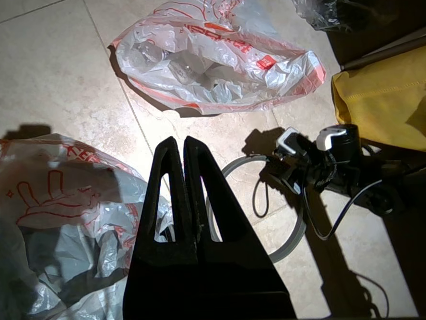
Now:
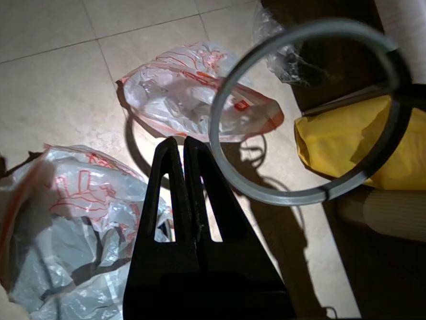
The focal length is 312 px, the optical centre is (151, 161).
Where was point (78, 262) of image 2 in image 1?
[71, 272]
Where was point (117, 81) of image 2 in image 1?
[109, 46]
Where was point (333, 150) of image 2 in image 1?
[383, 111]
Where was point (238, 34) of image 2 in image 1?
out of view
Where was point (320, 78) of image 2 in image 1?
[366, 20]
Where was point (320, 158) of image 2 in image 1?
[365, 122]
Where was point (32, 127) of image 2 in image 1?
[12, 110]
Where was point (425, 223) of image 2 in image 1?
out of view
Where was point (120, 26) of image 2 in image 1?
out of view
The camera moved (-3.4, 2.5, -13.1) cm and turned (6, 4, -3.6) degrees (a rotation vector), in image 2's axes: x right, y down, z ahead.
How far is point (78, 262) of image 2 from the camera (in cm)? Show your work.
In image 1: (71, 272)
Lens distortion: small
Without the rotation = (71, 272) rotated by (-6, -4, 3.6) degrees = (35, 307)
Parallax in y = 307 - 262 = 45 px
Pixels from centre = 307 - 161 = 146 px
Depth = (focal length × move down - pixels from centre × move ahead) / parallax = (312 × 2.5 - 146 × (-13.1)) / 45 = (780 - (-1912.6)) / 45 = 2692.6 / 45 = 59.8 cm
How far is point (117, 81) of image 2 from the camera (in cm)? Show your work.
In image 1: (109, 46)
Lens distortion: small
Without the rotation = (109, 46) rotated by (-6, -4, 3.6) degrees = (95, 78)
Parallax in x = 95 - 117 = -22 px
Pixels from centre = 95 - 151 = -56 px
Depth = (focal length × move right - pixels from centre × move ahead) / parallax = (312 × (-3.4) - (-56) × (-13.1)) / (-22) = (-1060.8 - 733.6) / (-22) = -1794.4 / (-22) = 81.6 cm
